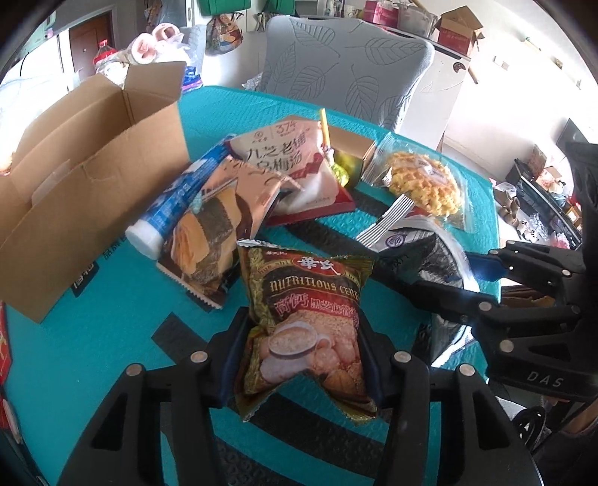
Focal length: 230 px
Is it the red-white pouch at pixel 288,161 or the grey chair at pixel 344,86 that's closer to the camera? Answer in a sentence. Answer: The red-white pouch at pixel 288,161 and the grey chair at pixel 344,86 differ in depth, and the closer of them is the red-white pouch.
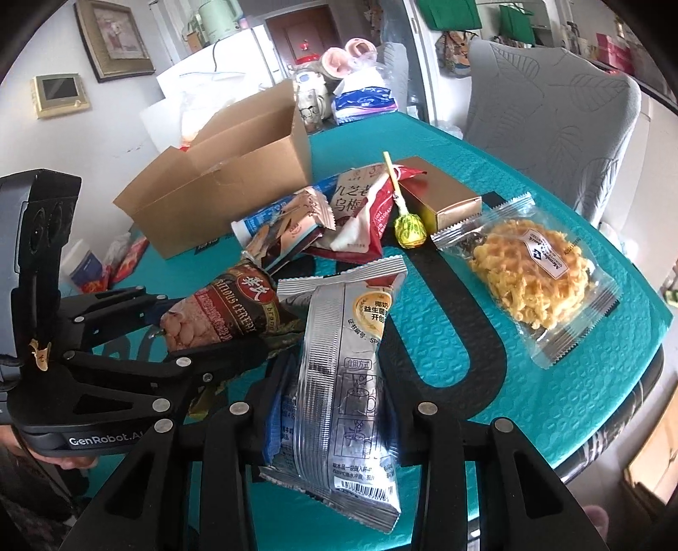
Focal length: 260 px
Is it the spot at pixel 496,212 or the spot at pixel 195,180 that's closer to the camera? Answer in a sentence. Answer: The spot at pixel 496,212 and the spot at pixel 195,180 differ in depth, and the closer of them is the spot at pixel 496,212.
